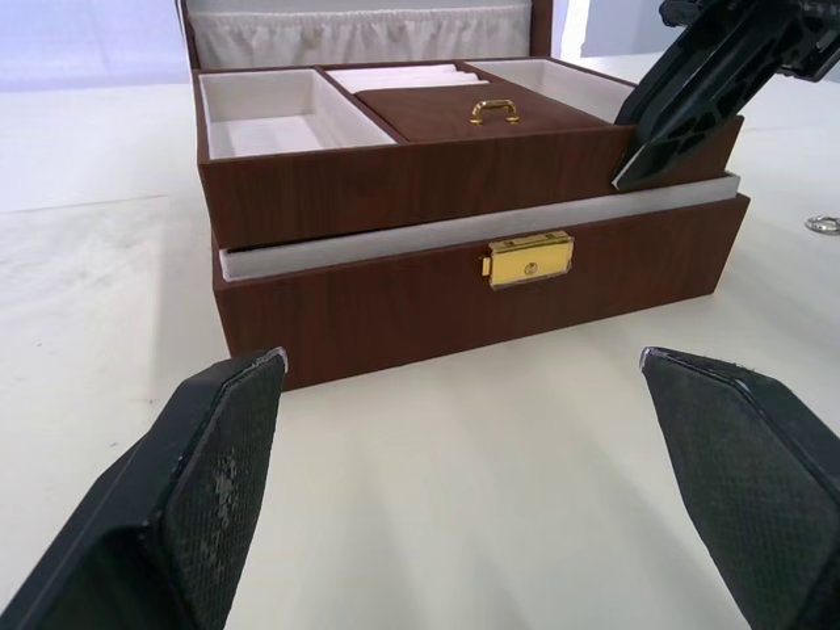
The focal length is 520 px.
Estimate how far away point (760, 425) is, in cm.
6.7
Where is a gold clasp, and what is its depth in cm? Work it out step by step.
Pixel: (526, 259)
Edges: (482, 268), (572, 251)
Apparent span = √((572 − 482)² + (268 − 251)²) = 92 px
Real span ≈ 3.7 cm
Distance from the camera = focal length × real span / apparent span = 520 × 3.7 / 92 = 20.9 cm
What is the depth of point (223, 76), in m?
0.290
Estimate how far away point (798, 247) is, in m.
0.294
